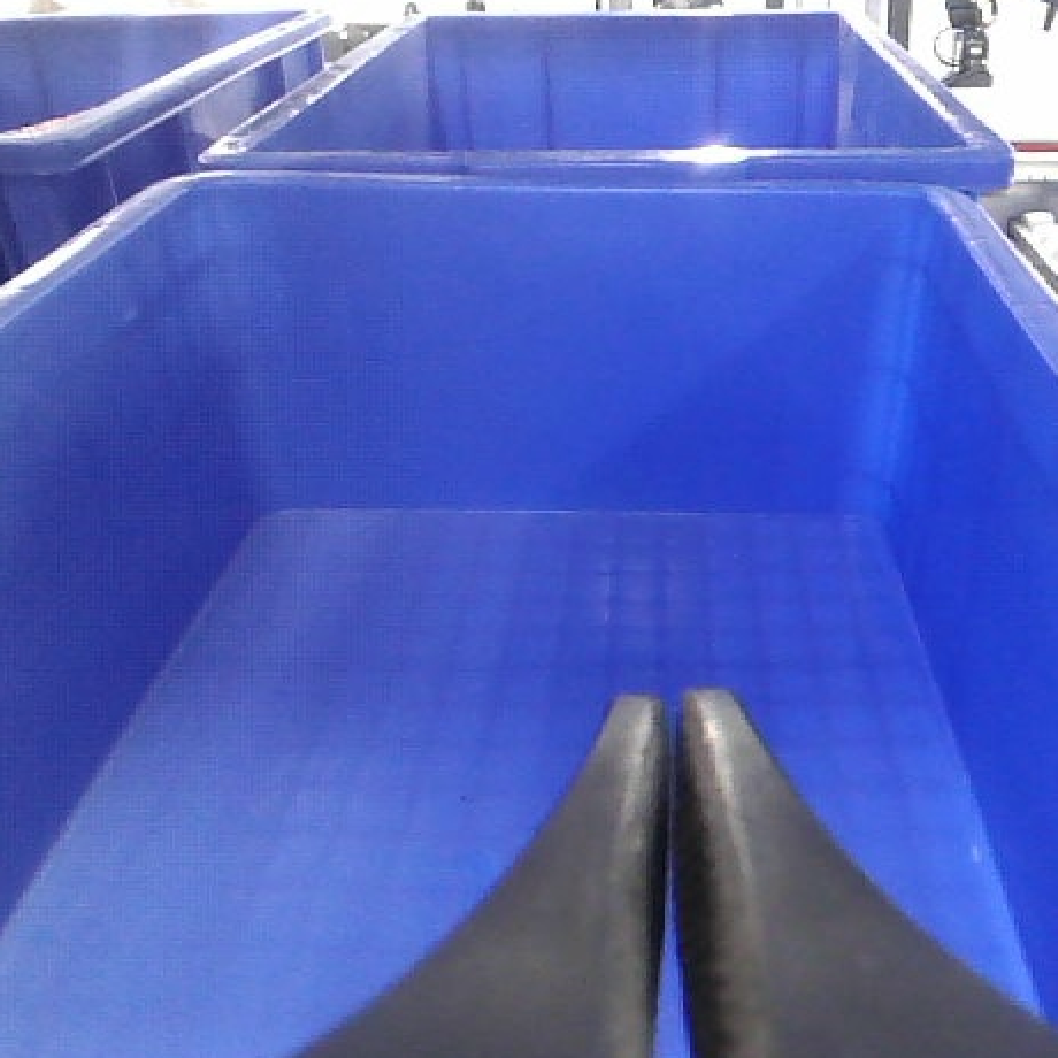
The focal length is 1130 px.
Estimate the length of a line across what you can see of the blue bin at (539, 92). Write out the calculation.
Actual size ~ 36.2 cm
Endpoints: (301, 87), (959, 103)
Apparent size = sqrt((959 - 301)**2 + (103 - 87)**2) = 658 px
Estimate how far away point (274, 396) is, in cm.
50.8
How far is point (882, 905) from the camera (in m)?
0.078
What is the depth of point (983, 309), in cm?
38.3
